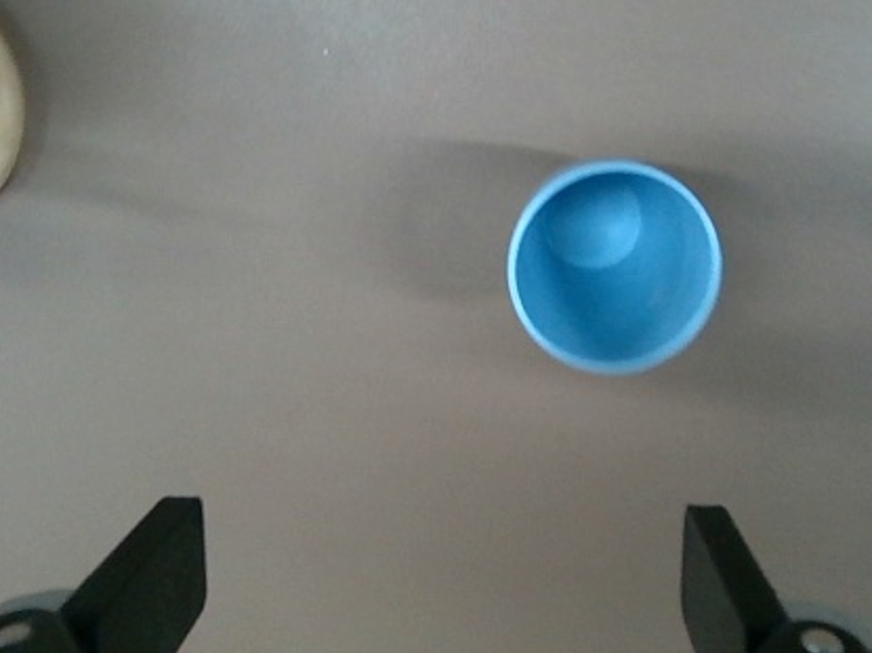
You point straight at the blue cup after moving 6.8 cm to the right and 3.5 cm up.
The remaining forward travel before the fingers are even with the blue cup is 24.6 cm.
